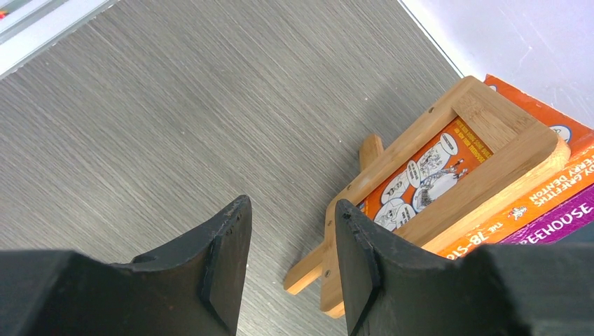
**Guess how far the spot at (555, 197) is from the lens. I need it in cm. Reply in plain English.**
Maybe 16.7 centimetres.

**Guess how far the spot at (557, 69) is from the lens. I need it in cm. Reply in plain English.**
Maybe 40.0 centimetres.

**Guess how far the spot at (260, 193) is from the lens. I need it in cm. Reply in plain English.**
Maybe 34.4 centimetres.

